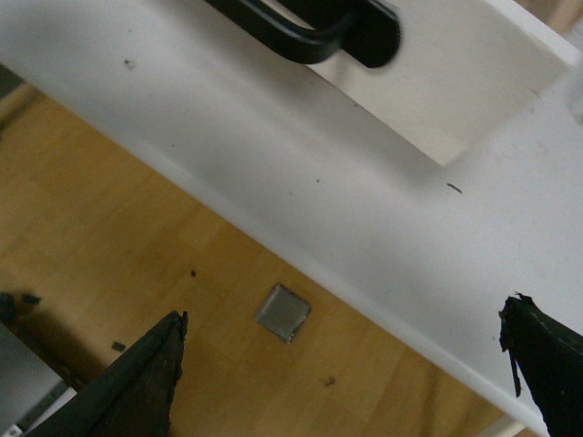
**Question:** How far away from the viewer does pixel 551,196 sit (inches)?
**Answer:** 14.8 inches.

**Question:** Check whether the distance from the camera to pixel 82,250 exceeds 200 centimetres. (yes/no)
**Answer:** No.

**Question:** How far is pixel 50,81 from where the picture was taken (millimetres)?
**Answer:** 303 millimetres.

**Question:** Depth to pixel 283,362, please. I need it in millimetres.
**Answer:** 1099 millimetres.

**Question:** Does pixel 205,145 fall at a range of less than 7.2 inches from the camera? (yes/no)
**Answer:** No.

